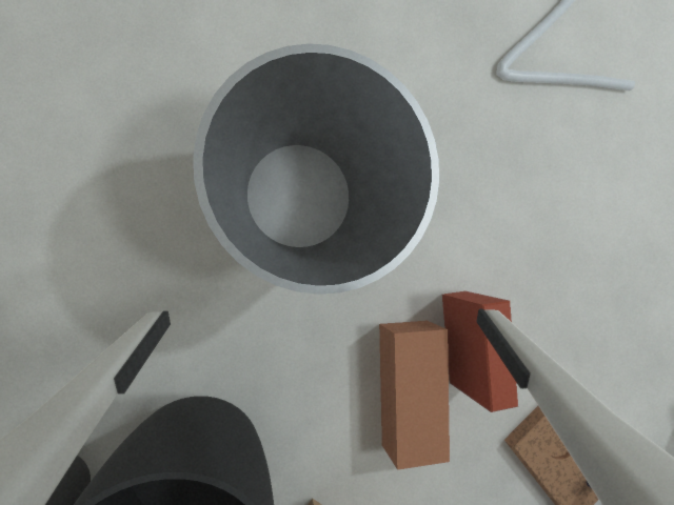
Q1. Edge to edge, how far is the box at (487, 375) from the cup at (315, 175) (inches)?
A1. About 2.5 inches

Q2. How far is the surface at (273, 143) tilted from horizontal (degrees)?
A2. About 80°

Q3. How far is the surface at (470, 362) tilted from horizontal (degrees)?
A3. About 90°

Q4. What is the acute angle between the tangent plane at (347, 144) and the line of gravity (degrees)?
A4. About 10°

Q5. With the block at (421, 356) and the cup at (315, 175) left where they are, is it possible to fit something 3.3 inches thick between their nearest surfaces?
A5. Nope

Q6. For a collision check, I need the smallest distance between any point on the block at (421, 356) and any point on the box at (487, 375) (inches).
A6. About 0.4 inches

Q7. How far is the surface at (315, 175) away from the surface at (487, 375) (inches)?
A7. About 5.4 inches

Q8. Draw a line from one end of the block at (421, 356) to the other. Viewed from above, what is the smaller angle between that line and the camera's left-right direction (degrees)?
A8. About 89°

